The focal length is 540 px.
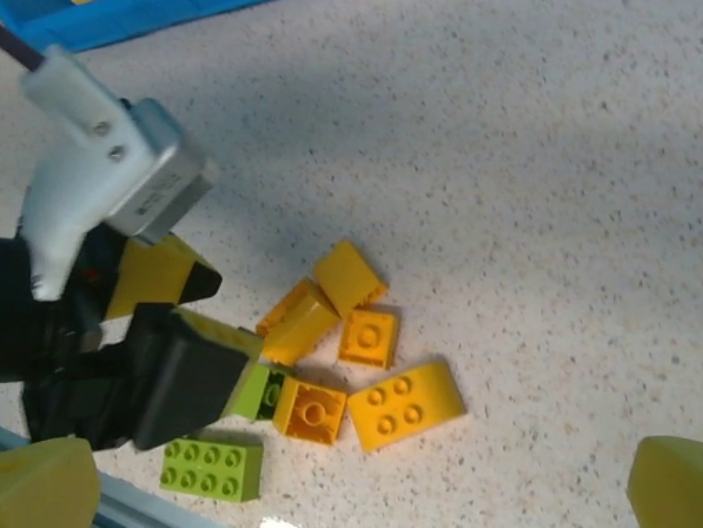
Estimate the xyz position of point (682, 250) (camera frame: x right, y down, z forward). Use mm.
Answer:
(167, -7, 269)

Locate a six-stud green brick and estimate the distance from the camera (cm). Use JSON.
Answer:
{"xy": [212, 466], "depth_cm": 33.1}

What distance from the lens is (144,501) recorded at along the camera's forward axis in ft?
1.224

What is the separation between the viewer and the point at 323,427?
0.315 meters

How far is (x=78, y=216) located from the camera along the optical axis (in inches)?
7.28

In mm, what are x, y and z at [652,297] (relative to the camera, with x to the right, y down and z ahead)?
(152, 17, 270)

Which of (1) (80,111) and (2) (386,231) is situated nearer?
(1) (80,111)

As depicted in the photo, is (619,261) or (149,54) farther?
(149,54)

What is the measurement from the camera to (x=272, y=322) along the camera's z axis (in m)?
0.336

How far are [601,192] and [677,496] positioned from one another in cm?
24.1

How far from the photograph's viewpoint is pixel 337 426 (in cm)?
31.4

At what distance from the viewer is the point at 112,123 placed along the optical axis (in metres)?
0.187

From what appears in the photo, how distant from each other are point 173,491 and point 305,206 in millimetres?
202

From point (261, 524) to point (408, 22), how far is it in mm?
345

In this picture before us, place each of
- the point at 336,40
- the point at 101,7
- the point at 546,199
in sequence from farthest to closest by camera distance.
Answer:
the point at 101,7
the point at 336,40
the point at 546,199

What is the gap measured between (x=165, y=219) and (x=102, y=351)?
0.056 m

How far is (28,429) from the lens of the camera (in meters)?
0.205

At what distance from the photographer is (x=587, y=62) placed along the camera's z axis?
31.5 centimetres
